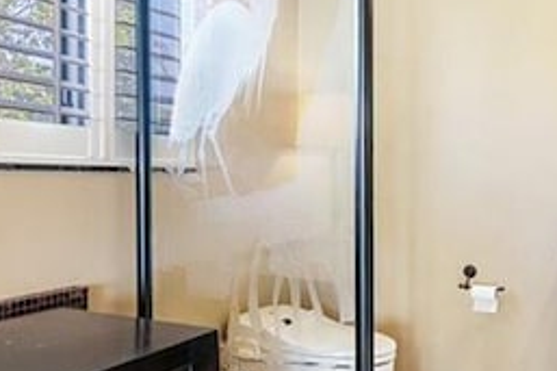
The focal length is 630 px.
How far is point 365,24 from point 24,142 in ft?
3.24

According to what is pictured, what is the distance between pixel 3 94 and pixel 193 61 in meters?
0.55

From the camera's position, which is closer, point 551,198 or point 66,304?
point 66,304

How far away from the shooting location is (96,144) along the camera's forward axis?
2072 mm

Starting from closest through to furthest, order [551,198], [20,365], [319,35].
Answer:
1. [20,365]
2. [319,35]
3. [551,198]

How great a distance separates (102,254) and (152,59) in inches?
25.0

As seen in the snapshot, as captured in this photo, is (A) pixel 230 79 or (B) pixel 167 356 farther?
(A) pixel 230 79

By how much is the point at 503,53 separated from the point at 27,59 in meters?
1.87

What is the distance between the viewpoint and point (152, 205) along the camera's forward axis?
208 cm

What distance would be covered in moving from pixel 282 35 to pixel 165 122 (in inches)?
18.4

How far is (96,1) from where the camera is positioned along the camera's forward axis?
6.79ft

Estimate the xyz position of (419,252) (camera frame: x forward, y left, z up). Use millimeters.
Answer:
(2913, -672, -317)

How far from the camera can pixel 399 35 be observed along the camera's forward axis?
9.66 feet

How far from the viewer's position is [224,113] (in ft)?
6.69

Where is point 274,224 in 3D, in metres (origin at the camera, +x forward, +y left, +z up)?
(2.00, 0.00, -0.12)

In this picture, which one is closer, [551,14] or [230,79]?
[230,79]

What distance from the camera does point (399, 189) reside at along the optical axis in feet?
9.67

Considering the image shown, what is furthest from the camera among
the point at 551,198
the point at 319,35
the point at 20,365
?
the point at 551,198

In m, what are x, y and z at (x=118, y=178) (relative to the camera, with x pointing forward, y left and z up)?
(2.15, 0.50, 0.02)

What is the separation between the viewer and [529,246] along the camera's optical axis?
2.61 meters

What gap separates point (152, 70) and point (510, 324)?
1815 mm

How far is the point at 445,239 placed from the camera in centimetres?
284

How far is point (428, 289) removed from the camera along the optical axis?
114 inches
